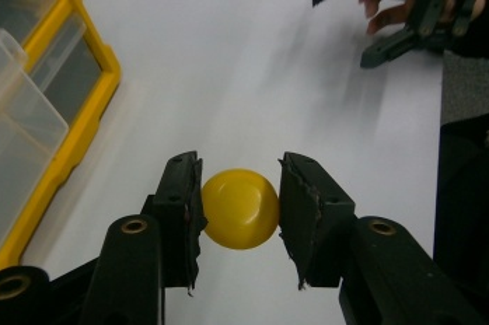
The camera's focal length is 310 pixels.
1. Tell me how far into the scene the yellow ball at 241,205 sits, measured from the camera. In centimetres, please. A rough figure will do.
9 centimetres
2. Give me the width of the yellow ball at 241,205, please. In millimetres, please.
22 millimetres
